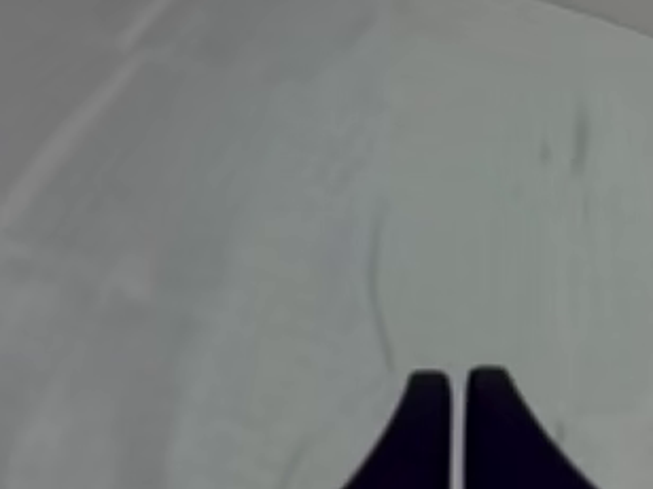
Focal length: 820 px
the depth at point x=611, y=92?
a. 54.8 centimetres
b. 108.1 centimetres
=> a
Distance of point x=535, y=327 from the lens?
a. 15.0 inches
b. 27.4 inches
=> a
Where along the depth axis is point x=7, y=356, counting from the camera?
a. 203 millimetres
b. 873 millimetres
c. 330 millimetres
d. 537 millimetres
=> c
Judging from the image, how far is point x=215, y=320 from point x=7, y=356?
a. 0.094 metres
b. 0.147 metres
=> a
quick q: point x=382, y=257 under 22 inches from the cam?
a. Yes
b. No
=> a
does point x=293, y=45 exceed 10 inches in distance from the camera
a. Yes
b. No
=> a
